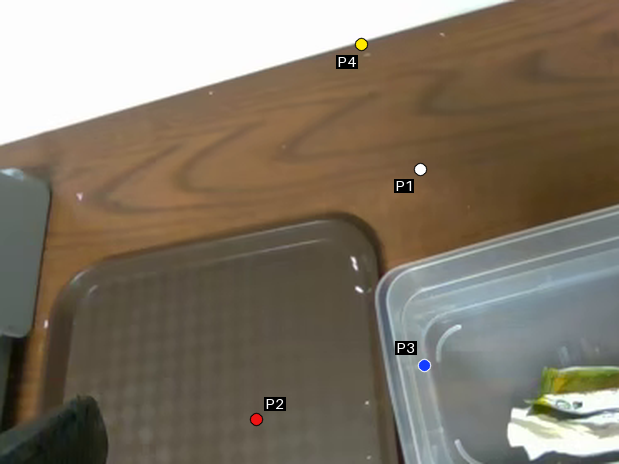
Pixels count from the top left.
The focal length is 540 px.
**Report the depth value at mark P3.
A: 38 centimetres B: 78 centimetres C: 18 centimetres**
A

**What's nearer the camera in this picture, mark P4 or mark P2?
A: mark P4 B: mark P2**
B

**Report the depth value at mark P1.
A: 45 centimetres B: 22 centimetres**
A

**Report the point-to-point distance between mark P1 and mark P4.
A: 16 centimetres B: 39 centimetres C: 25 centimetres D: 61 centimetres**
A

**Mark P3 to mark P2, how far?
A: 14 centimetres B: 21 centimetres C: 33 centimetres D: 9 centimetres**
A

